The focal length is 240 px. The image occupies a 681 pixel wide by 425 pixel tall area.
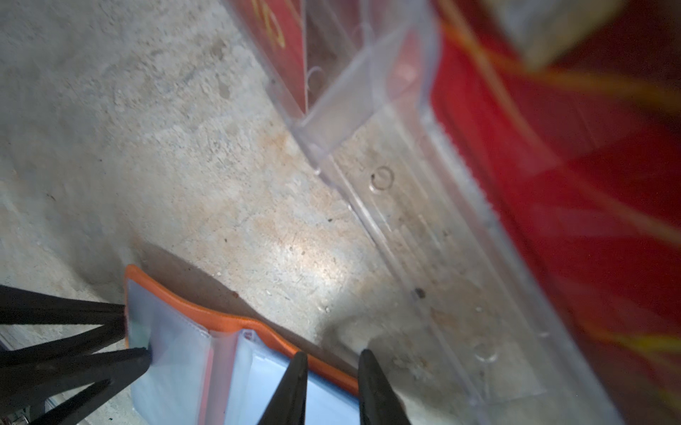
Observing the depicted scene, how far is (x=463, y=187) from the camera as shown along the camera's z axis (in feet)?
0.232

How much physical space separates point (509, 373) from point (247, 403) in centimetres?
11.8

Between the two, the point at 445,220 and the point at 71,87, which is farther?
the point at 71,87

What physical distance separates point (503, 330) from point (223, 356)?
0.121m

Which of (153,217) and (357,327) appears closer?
(357,327)

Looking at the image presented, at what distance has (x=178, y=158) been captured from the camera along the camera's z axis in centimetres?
10.8

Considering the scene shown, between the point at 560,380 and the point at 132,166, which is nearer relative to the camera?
the point at 560,380

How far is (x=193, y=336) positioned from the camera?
12.3cm

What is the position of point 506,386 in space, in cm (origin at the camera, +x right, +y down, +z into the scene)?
(6.0, 4.9, 7.9)

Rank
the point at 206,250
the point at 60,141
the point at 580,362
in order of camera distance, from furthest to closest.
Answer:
the point at 60,141 → the point at 206,250 → the point at 580,362

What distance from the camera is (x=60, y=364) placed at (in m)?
0.097

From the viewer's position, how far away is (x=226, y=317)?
0.377ft

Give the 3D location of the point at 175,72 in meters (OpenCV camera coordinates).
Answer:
(-0.063, -0.061, 0.099)

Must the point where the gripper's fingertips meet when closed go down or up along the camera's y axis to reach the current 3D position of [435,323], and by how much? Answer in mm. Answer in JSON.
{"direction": "up", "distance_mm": 20}

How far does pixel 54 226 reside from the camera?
0.523ft

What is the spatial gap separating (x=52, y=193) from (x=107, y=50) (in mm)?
101

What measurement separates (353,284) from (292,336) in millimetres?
39

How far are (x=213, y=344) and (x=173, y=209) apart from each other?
0.214ft

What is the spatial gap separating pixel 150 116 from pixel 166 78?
0.062ft

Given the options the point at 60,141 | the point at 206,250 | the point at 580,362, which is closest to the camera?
the point at 580,362

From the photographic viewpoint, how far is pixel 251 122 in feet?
0.300

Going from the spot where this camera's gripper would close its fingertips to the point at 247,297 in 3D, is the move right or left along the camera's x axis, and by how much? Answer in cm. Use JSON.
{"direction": "left", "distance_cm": 3.7}

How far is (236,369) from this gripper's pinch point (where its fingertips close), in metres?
0.056

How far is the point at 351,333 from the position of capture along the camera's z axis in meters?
0.096

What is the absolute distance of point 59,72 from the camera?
0.406 ft

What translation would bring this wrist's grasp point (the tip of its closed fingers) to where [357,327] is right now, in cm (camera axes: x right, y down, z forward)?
(1.3, -1.4, 0.0)

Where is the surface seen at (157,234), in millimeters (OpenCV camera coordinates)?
(-89, 3, 124)
